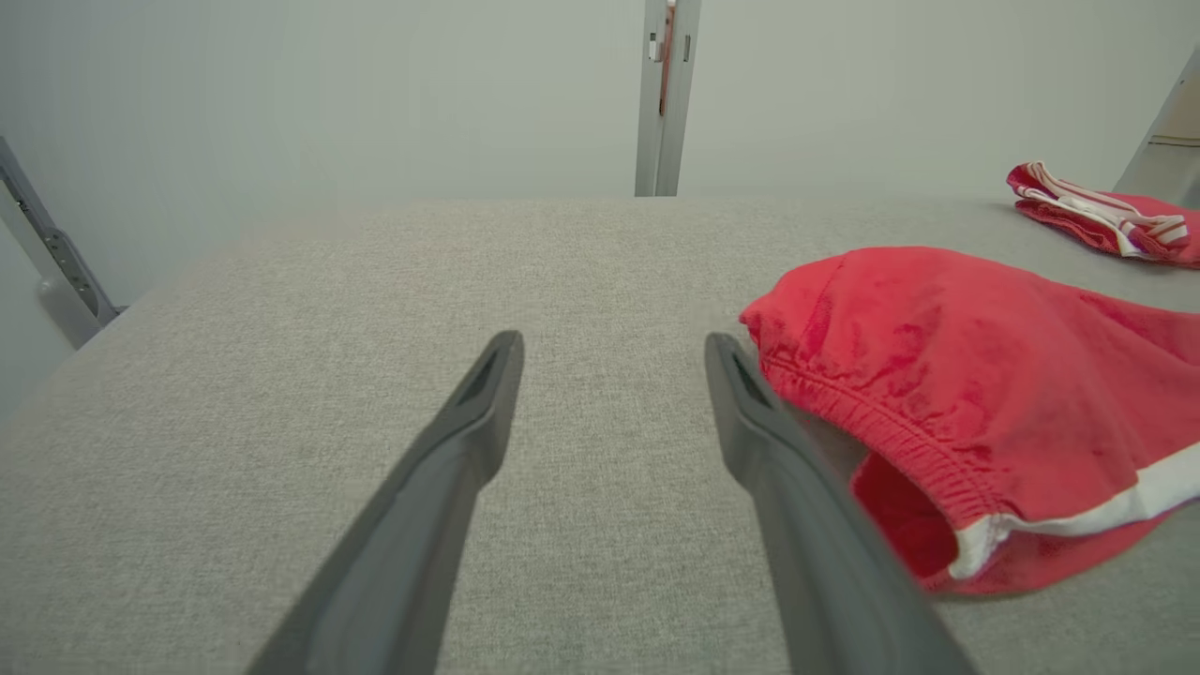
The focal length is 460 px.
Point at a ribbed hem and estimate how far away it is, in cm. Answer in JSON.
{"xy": [897, 442], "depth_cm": 16.4}
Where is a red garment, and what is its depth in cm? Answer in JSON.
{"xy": [1010, 382], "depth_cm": 16.0}
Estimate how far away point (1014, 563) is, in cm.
16.3
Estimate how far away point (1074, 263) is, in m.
0.373
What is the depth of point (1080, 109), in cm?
78.0
